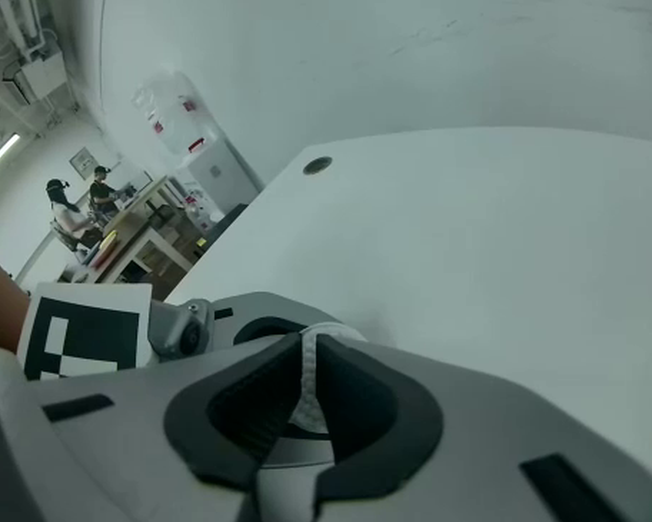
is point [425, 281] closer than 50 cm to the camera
Yes.
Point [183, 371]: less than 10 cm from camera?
Yes.
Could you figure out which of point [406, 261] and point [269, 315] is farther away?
Point [406, 261].
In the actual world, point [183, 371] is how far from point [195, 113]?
135.1 cm.
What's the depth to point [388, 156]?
35.7 cm.
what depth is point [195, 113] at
89.0 cm.
